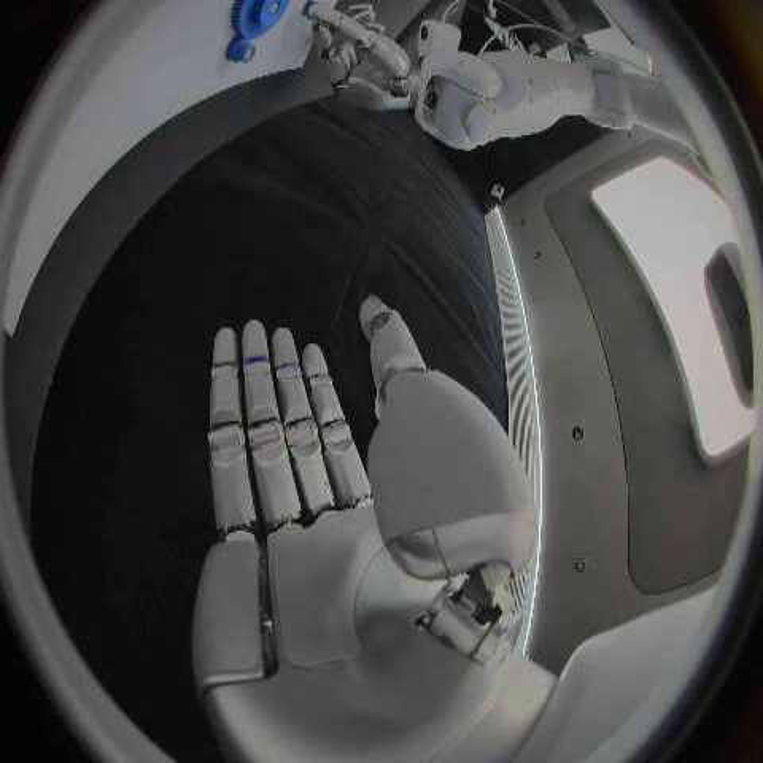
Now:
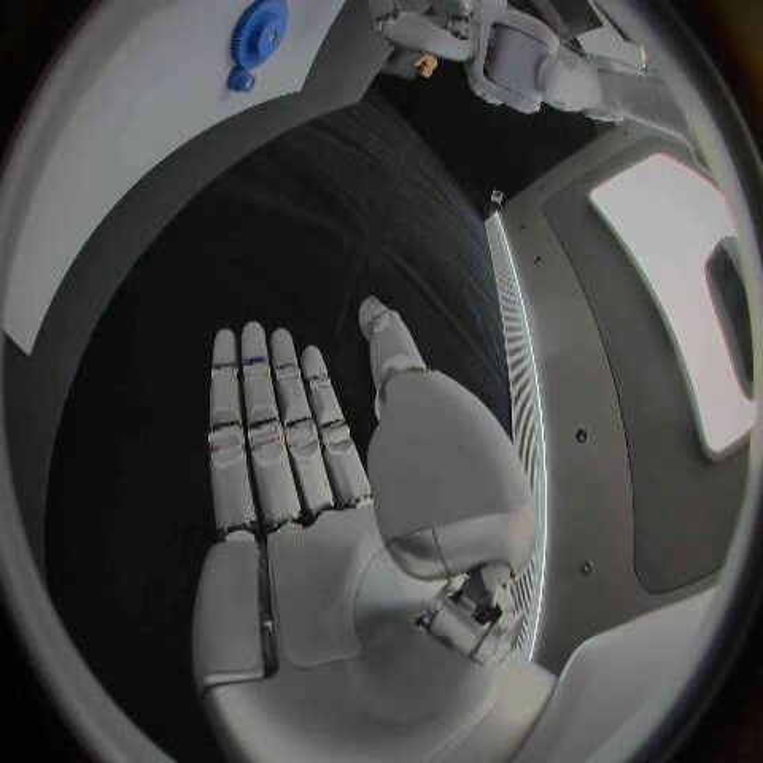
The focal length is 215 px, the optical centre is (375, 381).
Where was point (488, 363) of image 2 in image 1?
[487, 359]
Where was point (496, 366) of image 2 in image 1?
[495, 362]
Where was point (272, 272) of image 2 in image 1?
[268, 259]
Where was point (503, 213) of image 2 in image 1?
[503, 209]
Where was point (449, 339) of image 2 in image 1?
[448, 333]
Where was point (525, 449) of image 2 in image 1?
[522, 446]
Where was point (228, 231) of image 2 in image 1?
[222, 216]
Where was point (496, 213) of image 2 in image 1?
[497, 209]
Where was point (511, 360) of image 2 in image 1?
[508, 356]
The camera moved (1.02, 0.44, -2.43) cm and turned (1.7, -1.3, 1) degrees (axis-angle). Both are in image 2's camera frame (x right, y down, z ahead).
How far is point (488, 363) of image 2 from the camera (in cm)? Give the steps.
In image 1: (487, 359)
Lens distortion: too large to triangulate
Depth by eye ≈ 148.5 cm
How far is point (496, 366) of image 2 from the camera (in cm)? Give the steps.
In image 1: (495, 362)
Lens distortion: too large to triangulate
Depth by eye ≈ 159.2 cm
